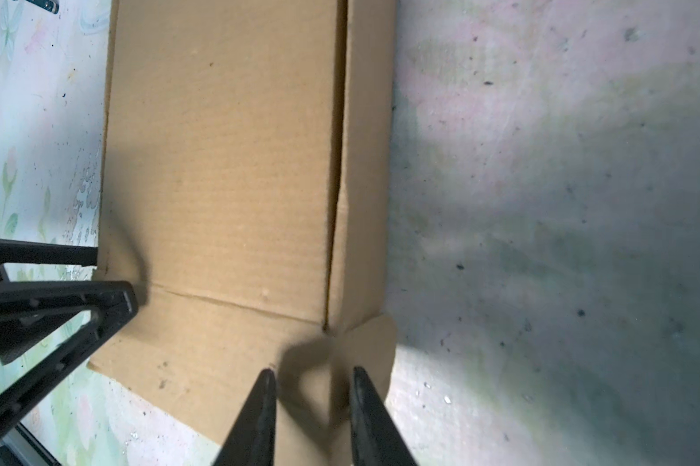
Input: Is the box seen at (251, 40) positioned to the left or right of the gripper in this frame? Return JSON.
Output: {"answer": "left"}
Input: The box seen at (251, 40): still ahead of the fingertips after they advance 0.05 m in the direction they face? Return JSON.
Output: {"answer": true}
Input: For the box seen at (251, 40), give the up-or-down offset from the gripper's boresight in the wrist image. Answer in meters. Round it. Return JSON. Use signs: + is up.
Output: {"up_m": 0.09}
